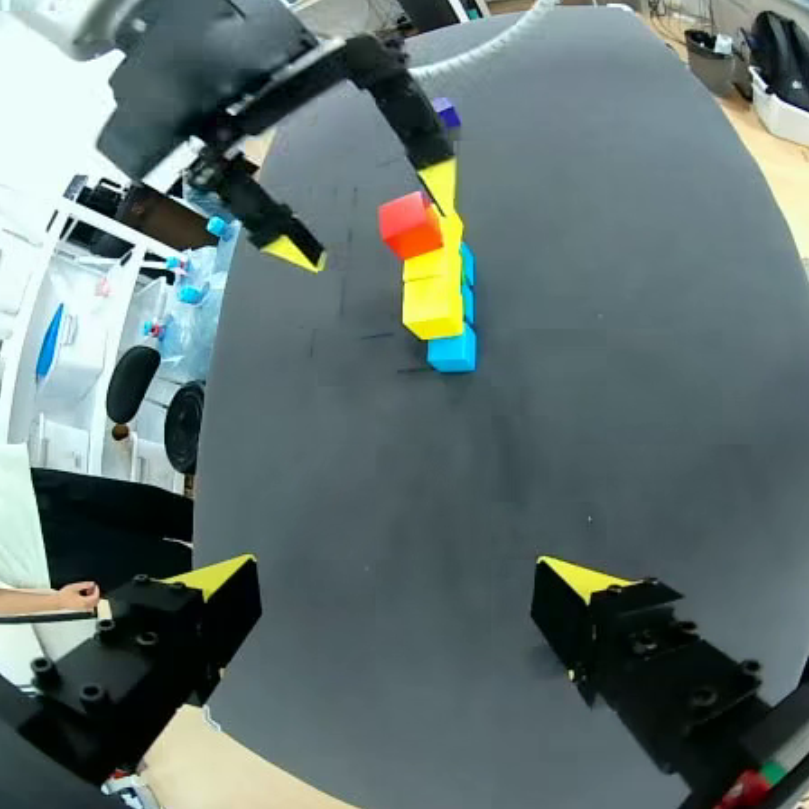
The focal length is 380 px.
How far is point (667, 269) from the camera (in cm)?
23.0
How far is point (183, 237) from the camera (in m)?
1.506
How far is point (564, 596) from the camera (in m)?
0.083
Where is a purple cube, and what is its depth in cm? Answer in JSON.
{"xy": [441, 103], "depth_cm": 32.3}
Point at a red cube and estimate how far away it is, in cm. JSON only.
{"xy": [409, 221], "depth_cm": 20.5}
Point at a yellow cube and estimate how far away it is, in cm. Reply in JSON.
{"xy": [434, 306], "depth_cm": 22.3}
